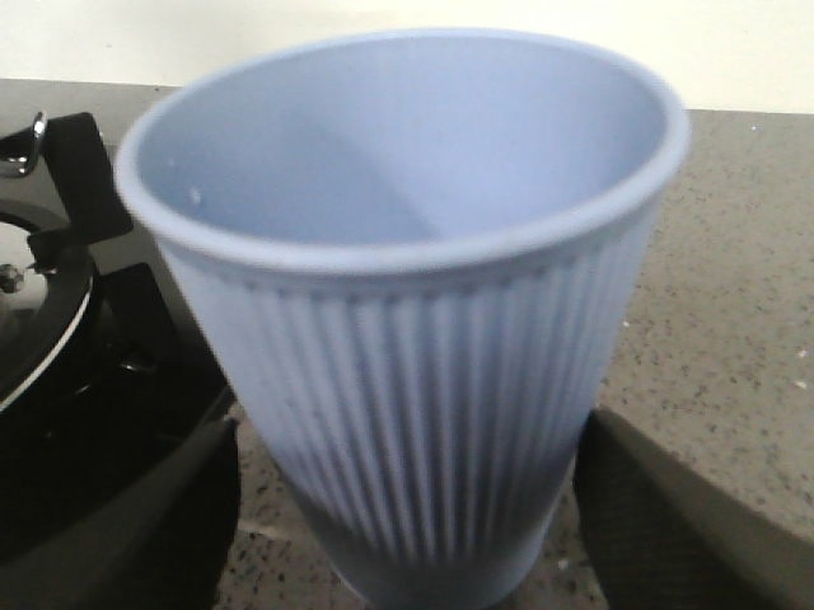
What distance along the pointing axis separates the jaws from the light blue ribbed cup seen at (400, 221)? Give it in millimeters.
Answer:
38 millimeters
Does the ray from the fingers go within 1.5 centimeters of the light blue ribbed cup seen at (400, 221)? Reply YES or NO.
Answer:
NO
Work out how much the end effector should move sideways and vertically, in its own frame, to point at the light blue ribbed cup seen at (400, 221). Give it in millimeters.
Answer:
left 3 millimeters / up 37 millimeters
